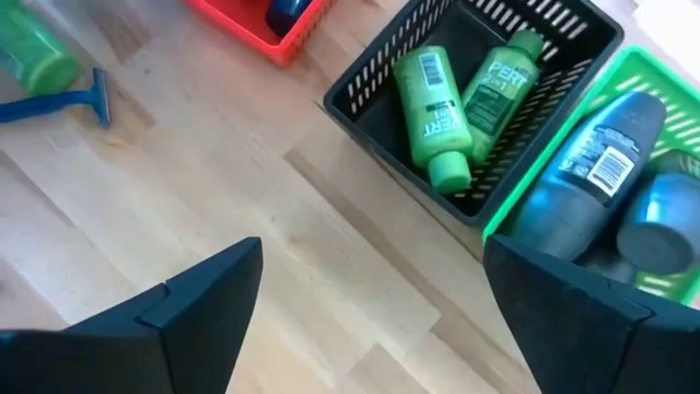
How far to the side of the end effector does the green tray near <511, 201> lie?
About 7.9 cm to the right, I think.
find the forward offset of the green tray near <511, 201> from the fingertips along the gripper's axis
About 8.7 cm, forward only.
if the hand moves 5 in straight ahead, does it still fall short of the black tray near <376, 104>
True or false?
True.
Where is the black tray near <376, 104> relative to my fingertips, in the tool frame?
Move the gripper 0.9 cm to the right, 2.7 cm up and 16.3 cm forward.
